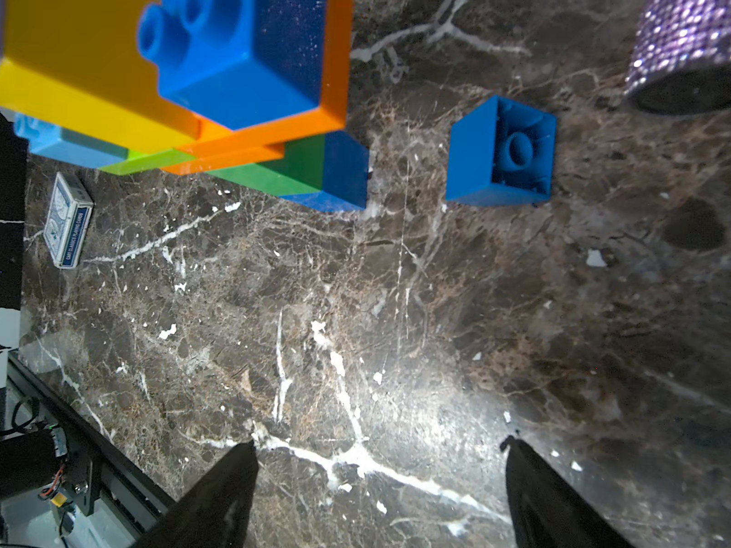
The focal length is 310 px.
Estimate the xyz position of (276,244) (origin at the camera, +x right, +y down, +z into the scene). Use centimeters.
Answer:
(-6.2, -1.9, 21.7)

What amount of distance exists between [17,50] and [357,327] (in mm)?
150

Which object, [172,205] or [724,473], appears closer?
[724,473]

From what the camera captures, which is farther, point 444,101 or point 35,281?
point 35,281

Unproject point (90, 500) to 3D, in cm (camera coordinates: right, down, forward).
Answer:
(-31.1, 24.0, 35.1)

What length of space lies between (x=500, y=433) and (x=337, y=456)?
0.10 m

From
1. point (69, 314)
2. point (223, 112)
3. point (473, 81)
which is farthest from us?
point (69, 314)

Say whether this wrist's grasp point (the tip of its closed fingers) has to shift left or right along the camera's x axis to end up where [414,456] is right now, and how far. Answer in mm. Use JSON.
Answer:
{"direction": "right", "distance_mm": 22}

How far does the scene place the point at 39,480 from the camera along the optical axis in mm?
367

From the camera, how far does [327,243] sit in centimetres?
19.3

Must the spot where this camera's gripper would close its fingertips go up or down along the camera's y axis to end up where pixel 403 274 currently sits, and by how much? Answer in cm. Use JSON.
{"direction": "up", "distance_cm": 5.3}

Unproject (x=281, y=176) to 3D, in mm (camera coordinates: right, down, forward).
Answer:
(-35, -38, 132)

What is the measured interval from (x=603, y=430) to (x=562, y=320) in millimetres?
42

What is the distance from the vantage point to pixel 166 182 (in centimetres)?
29.5

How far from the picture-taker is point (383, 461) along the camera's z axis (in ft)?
0.55

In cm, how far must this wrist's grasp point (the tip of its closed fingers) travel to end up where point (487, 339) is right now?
7.6

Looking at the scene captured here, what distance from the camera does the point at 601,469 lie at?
0.384ft

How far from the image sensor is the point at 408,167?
6.52 inches

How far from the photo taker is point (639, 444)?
0.365 feet

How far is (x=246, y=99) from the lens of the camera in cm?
6.8

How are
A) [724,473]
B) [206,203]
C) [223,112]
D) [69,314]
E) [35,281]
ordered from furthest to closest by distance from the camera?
[35,281] > [69,314] > [206,203] > [724,473] > [223,112]

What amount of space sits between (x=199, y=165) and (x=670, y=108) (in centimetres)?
17.0

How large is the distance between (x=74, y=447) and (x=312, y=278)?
0.41 m

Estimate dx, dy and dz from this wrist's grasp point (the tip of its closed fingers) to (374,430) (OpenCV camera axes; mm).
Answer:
(2, 30, 78)

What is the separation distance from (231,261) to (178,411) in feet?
0.47

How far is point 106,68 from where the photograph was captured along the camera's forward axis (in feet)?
0.25

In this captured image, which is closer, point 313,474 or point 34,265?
point 313,474
